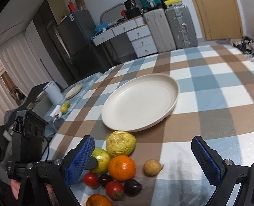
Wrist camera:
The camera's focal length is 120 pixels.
Which of point (51, 106) and point (64, 130) is at the greater distance from the camera?
point (51, 106)
If you stretched a string from point (64, 130) straight to the table located at (223, 94), how long would it be in centimeters?
~49.7 cm
What's the as-the-crow-flies distance from point (150, 15) to the dark fridge located at (74, 37) in centimeters?
~143.6 cm
closer one? the dark fridge located at (74, 37) / the table located at (223, 94)
the table
Let me know the depth of point (150, 15). (Unit: centimeters)
~131.1 cm
dist point (185, 28) to point (128, 168) in centimeters?
~177.5 cm
